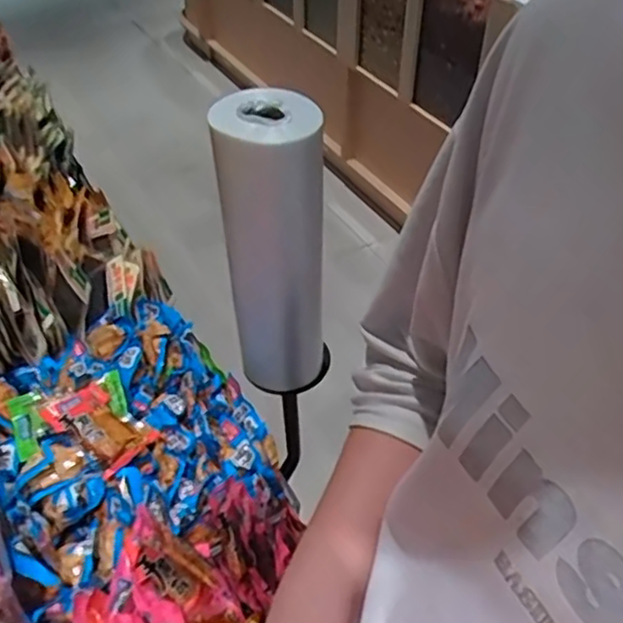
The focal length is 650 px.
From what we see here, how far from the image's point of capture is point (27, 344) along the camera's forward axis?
2.408 feet

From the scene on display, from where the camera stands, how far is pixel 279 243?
563 millimetres

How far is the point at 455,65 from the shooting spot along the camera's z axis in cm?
184.0

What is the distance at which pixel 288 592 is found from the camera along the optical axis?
0.375 metres

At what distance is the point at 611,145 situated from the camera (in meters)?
0.234

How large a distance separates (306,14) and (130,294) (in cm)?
204.7

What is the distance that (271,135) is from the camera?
1.627 ft

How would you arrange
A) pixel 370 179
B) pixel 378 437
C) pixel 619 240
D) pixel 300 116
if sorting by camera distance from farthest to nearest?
pixel 370 179
pixel 300 116
pixel 378 437
pixel 619 240

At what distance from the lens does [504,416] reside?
253mm

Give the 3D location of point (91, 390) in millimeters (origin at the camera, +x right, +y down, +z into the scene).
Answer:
(-234, 84, 691)

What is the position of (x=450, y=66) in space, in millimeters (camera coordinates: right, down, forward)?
(400, -704, 1861)

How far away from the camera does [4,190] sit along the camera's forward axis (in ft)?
2.991

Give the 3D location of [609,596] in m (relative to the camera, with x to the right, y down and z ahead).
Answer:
(0.098, 0.094, 0.213)

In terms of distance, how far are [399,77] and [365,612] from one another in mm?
1992

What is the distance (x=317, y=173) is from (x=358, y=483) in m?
0.257

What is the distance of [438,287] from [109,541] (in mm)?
386

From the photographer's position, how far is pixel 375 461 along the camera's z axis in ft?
1.395

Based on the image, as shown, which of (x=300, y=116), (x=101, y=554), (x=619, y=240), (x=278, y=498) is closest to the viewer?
(x=619, y=240)

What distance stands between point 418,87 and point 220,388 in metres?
1.604

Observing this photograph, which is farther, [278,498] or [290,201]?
[278,498]

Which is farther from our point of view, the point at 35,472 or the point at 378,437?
the point at 35,472

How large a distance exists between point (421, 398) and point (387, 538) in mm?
105

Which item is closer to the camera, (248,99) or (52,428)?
(248,99)
